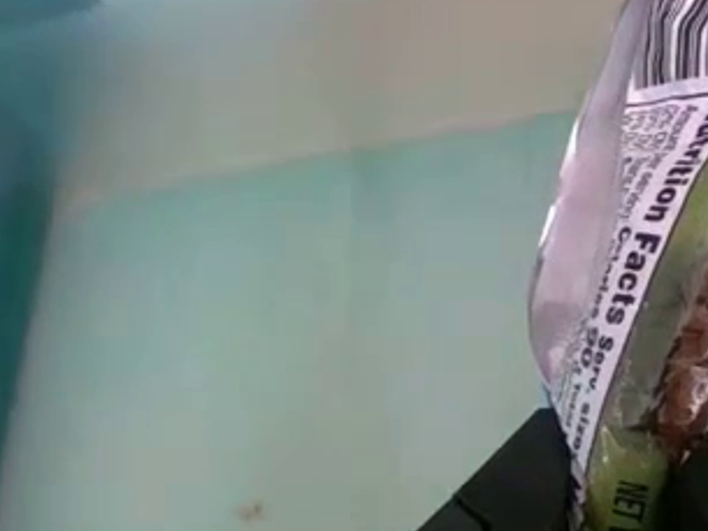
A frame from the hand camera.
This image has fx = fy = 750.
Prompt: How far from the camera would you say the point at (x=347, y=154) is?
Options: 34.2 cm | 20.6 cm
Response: 20.6 cm

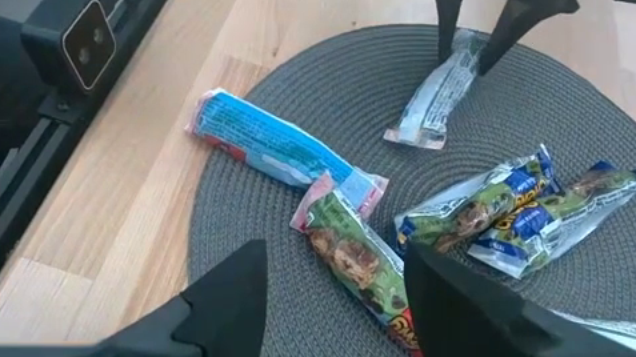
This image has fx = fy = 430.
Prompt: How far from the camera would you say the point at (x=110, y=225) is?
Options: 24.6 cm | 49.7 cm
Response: 24.6 cm

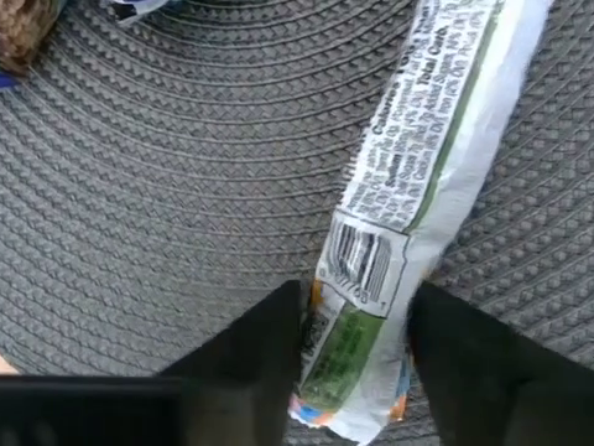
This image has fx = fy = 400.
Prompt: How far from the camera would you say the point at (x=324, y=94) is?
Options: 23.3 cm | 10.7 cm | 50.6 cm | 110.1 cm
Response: 10.7 cm

